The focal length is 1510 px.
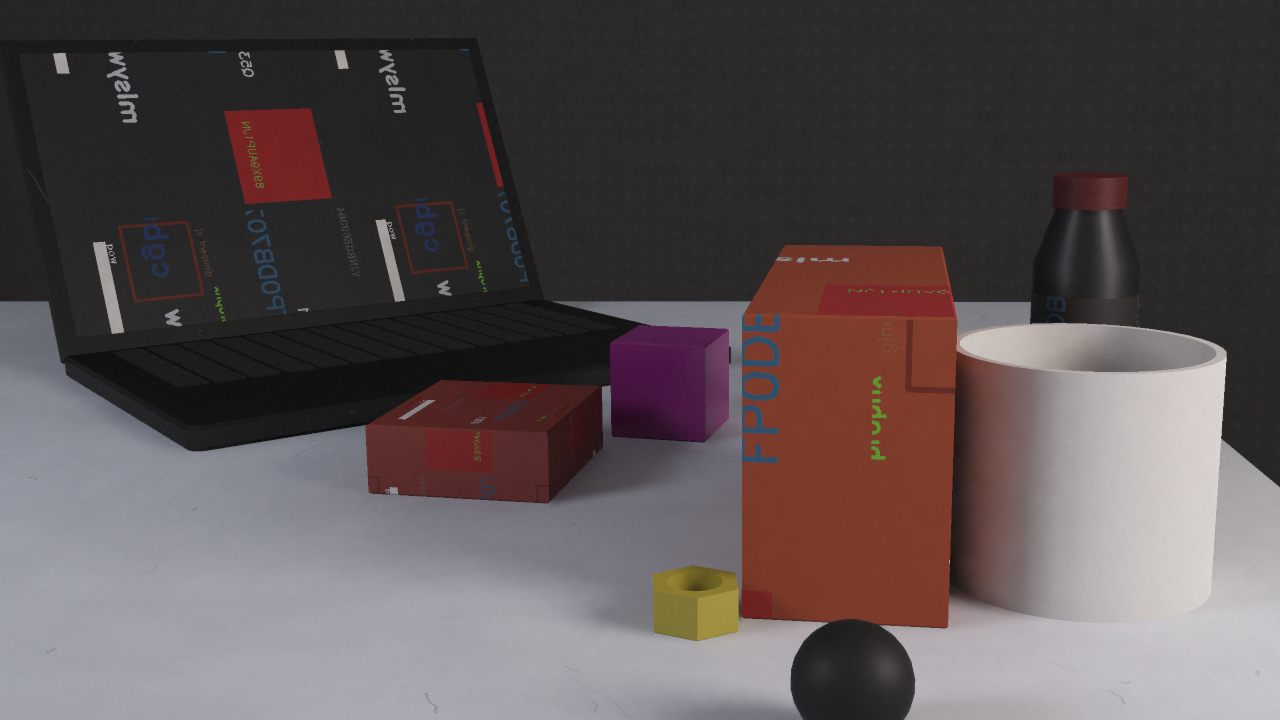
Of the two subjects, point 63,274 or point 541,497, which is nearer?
point 541,497

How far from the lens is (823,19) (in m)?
2.86

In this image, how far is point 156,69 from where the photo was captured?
90.6 centimetres

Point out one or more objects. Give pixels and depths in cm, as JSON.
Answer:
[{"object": "box", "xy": [485, 441], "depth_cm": 58.9}, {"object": "nut", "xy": [695, 603], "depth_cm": 44.7}]

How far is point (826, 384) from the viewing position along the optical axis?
0.45 meters

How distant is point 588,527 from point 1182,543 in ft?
0.69

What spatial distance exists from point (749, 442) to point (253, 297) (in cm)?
51.9

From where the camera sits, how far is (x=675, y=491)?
60.3 cm

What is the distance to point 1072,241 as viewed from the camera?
0.62 meters

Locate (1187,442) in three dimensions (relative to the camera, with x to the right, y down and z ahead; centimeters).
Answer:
(16.5, 2.5, 45.4)

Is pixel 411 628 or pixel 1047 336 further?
pixel 1047 336

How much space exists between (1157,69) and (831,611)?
8.037ft

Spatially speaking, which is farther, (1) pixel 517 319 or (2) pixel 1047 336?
(1) pixel 517 319

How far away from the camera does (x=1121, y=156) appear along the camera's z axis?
8.942ft

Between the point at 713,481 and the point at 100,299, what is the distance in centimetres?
41.6

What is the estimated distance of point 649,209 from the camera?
305.9cm

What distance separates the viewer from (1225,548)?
52.7 centimetres

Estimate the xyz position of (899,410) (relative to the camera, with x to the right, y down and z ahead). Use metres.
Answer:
(0.077, 0.015, 0.445)
